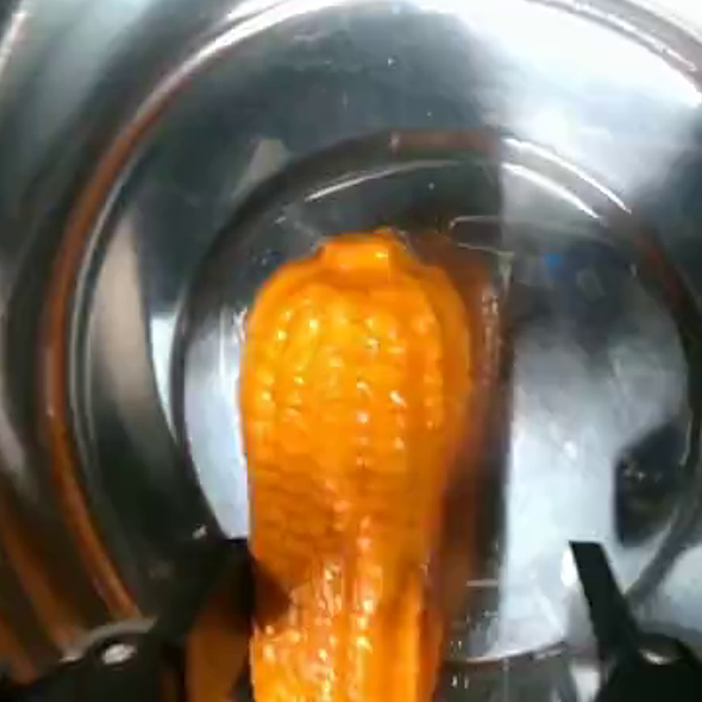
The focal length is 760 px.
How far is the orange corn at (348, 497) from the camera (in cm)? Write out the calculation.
Real span ≈ 3.8 cm
Opposite edges: (248, 497), (446, 497)
Span in the image = 446 - 248 = 198 px
Depth = focal length * real span / span in the image = 760 * 3.8 / 198 = 14.6 cm
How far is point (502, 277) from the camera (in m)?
0.170
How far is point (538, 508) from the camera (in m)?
0.176
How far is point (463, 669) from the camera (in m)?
0.183
